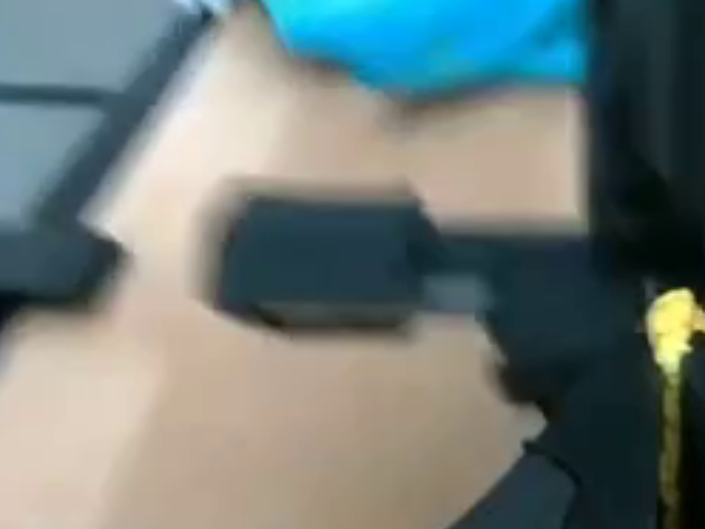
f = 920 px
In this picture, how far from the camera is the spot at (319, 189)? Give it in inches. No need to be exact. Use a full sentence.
The camera sees the spot at (319, 189) at a depth of 11 in.
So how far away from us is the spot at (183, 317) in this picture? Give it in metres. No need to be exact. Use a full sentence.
The estimated depth of the spot at (183, 317) from the camera is 0.25 m.
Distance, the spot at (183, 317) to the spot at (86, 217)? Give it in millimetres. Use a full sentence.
The 3D distance between the spot at (183, 317) and the spot at (86, 217) comes to 55 mm.
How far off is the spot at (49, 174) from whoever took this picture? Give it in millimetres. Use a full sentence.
The z-distance from the camera to the spot at (49, 174) is 306 mm.
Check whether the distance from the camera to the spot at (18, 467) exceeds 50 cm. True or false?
false
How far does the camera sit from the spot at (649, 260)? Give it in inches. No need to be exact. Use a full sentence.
Along the camera's viewing axis, the spot at (649, 260) is 6 in out.
